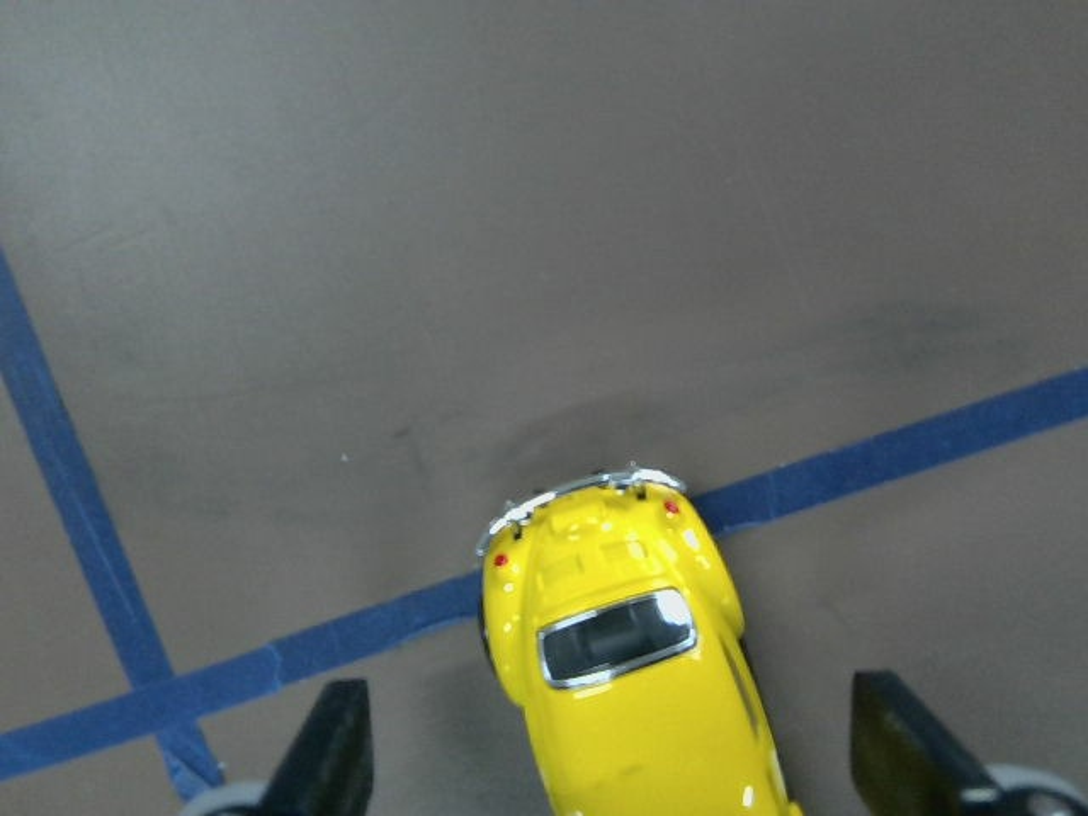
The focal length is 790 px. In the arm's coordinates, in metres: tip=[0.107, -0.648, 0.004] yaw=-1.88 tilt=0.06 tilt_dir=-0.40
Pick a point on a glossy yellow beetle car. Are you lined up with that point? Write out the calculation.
Glossy yellow beetle car: pixel (629, 697)
Where the gripper would land: (605, 692)
Gap right in the image ≈ 0.001 m
Gap up in the image ≈ 0.012 m
Image right, in the arm's axes = (cos(yaw), sin(yaw)) = (cos(-1.88), sin(-1.88)) = (-0.304, -0.953)
Image up, in the arm's axes = (-sin(yaw), cos(yaw)) = (0.953, -0.304)
Move = gap right × image right + gap up × image up = 0.001 × (-0.304, -0.953) + 0.012 × (0.953, -0.304) = (0.011, -0.005) m
Goal = tip + move = (0.107, -0.648) + (0.011, -0.005) = (0.118, -0.653) m
Length of the move = √(0.011² + (-0.005)²) = 0.012 m
Lined up (within 0.02 m)? 0.012 < 0.02, so yes
